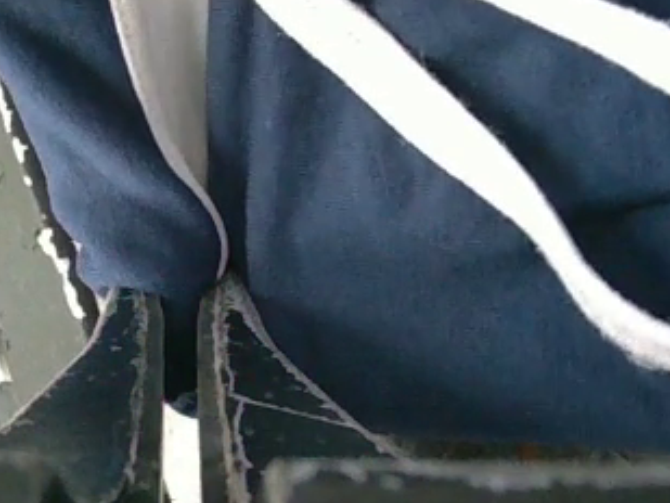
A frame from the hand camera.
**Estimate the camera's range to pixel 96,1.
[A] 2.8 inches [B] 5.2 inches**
[B]

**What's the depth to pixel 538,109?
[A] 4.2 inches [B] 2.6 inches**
[A]

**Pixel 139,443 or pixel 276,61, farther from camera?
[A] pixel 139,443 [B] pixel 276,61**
[B]

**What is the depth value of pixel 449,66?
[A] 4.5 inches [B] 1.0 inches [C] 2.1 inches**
[A]

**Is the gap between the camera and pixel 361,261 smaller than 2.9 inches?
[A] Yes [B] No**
[B]

